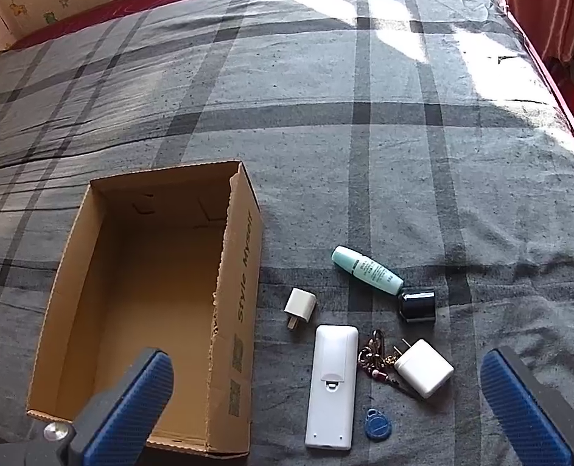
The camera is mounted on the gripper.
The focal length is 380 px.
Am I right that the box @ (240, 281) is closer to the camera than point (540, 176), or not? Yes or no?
yes
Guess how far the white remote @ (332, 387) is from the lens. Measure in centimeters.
35.8cm
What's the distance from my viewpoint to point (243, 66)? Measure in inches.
27.2in
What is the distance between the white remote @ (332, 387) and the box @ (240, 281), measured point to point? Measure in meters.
0.143m
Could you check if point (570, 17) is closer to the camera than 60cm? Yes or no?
no
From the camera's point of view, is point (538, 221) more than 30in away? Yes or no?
no
